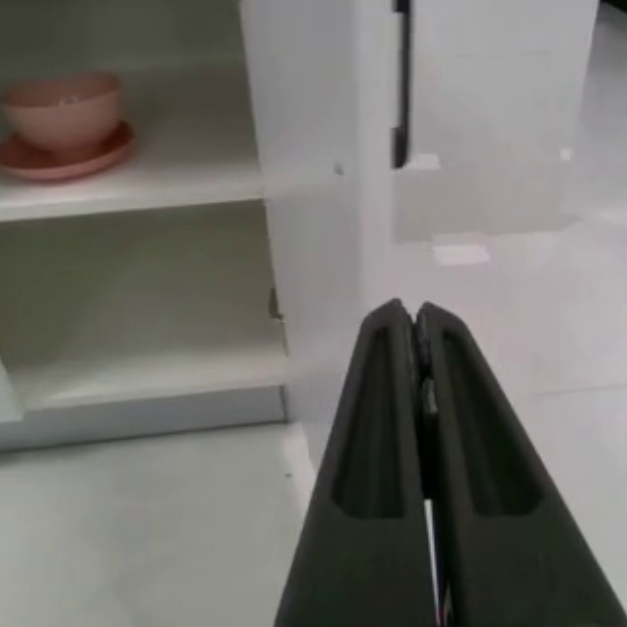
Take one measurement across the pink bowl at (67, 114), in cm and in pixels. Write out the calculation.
Real size ≈ 12.6 cm
Edges: (4, 114), (118, 114)
Size in the image = 118 - 4 = 114 px
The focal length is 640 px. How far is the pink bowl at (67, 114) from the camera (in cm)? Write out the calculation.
Depth = focal length · real size / size in the image = 640 · 12.6 / 114 = 70.7 cm
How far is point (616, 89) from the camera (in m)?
2.06
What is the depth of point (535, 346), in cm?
113.2
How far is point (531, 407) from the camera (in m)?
1.02
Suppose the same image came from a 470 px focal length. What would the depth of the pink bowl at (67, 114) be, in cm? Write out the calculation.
Depth = focal length · real size / size in the image = 470 · 12.6 / 114 = 51.9 cm
